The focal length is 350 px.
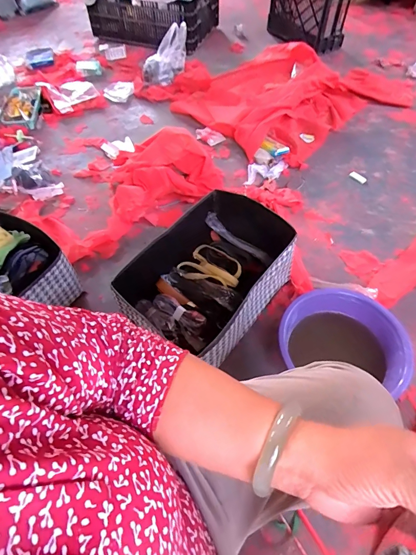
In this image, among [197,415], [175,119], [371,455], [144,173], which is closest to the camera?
[371,455]

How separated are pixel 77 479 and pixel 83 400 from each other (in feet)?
0.22

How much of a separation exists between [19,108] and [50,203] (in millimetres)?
680

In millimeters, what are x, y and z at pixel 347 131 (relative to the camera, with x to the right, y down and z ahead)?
(547, -571, 1380)

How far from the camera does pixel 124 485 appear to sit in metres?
0.23

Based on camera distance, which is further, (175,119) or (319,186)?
(175,119)

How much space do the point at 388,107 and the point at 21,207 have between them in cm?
156.9

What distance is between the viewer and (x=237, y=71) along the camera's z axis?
1.66 m

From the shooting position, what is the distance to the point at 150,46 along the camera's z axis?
196.5 cm

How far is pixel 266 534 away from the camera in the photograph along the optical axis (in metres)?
0.69

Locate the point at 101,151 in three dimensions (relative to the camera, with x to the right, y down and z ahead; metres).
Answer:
(-0.443, -0.524, 1.462)

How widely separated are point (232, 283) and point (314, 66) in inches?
49.89

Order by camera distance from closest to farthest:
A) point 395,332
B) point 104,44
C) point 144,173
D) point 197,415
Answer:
point 197,415 < point 395,332 < point 144,173 < point 104,44

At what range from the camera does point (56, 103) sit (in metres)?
1.62

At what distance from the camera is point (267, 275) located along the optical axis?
85.6cm

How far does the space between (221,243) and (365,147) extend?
735 mm

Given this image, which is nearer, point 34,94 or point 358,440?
point 358,440

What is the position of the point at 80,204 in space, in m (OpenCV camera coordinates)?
(-0.461, -0.262, 1.275)

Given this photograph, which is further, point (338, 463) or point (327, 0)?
point (327, 0)

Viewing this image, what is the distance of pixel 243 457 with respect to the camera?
0.879ft

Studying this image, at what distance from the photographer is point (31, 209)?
1205mm

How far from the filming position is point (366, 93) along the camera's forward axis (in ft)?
5.21

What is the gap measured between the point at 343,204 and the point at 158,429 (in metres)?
1.10
